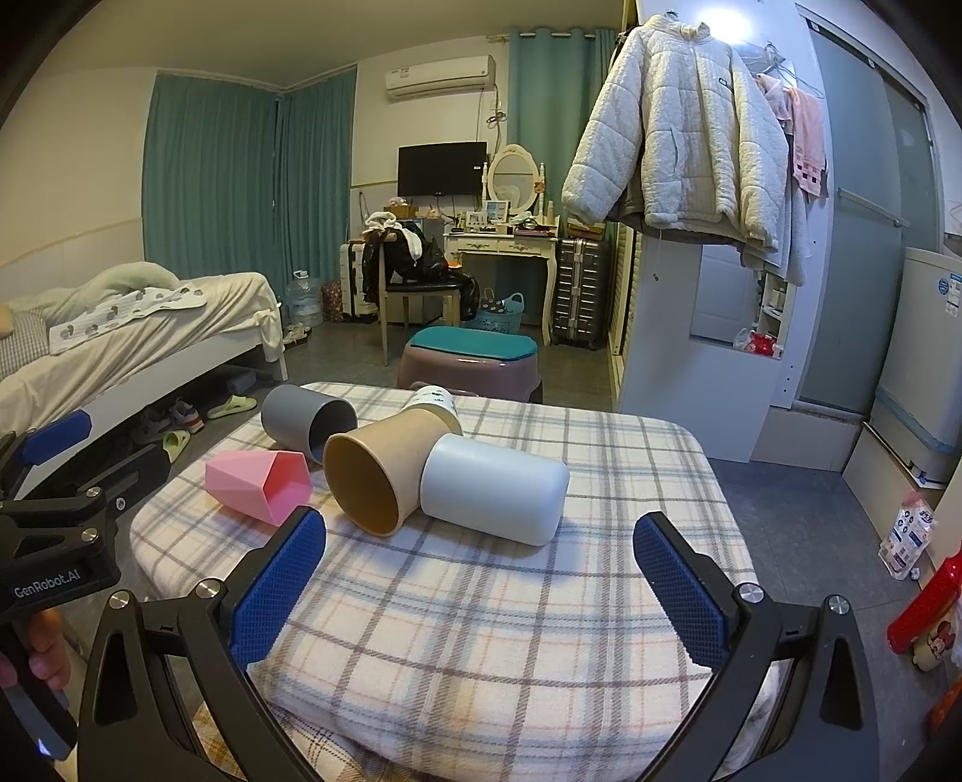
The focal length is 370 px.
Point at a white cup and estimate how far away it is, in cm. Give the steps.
Location: (475, 484)
Opposite edges: (423, 471), (562, 507)
Size in the image = √((562 - 423)² + (507 - 471)²) = 144 px
True size ≈ 10.4 cm
Distance from the camera = focal length × true size / size in the image = 370 × 10.4 / 144 = 26.7 cm
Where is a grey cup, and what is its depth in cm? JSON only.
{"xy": [299, 416], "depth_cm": 33.5}
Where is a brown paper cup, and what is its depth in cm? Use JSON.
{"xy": [398, 449], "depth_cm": 26.6}
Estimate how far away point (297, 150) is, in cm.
266.0
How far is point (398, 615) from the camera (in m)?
0.21
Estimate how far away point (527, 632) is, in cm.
20.4
